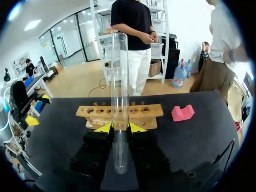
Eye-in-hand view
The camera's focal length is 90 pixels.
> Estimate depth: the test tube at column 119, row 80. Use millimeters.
94
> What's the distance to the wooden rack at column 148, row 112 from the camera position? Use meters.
0.201
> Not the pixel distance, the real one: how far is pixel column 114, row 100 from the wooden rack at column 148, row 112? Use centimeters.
13.5
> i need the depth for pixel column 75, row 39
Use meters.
2.717
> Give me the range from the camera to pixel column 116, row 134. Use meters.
0.092
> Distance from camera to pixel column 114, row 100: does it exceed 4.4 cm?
Yes.
